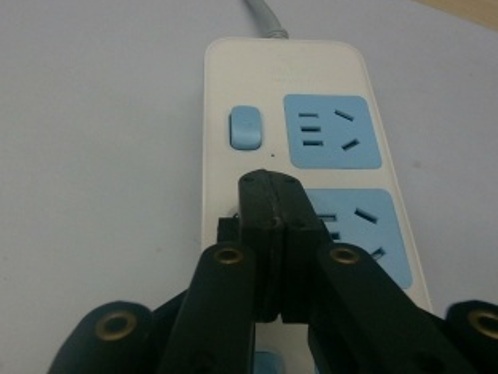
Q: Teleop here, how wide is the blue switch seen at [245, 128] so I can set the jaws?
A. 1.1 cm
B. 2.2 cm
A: A
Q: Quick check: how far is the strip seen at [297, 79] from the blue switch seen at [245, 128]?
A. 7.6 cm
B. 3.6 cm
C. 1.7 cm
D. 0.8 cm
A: B
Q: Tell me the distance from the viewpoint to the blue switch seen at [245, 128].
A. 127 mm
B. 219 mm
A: A
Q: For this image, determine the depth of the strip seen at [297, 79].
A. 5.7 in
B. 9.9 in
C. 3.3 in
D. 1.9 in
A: A
